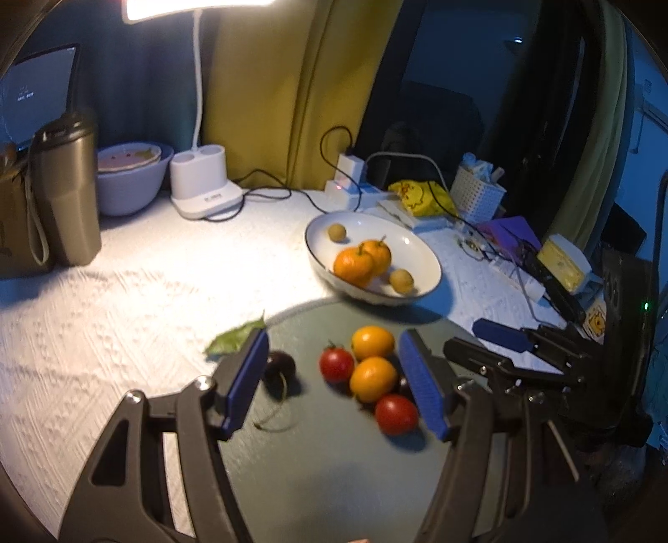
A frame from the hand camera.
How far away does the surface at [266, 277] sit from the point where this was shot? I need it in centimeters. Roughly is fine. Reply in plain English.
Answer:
Measured from the camera, the surface at [266, 277] is 27 cm away.
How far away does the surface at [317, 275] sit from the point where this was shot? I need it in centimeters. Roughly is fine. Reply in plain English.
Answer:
Measured from the camera, the surface at [317, 275] is 29 cm away.
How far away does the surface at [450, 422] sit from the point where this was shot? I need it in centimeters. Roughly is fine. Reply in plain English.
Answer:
Measured from the camera, the surface at [450, 422] is 6 cm away.
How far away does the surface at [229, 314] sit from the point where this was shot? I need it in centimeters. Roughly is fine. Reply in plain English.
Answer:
Measured from the camera, the surface at [229, 314] is 22 cm away.
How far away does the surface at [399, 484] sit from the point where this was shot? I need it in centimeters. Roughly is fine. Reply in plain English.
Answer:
Measured from the camera, the surface at [399, 484] is 13 cm away.
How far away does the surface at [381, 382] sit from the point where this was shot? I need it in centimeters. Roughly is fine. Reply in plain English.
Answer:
Measured from the camera, the surface at [381, 382] is 17 cm away.
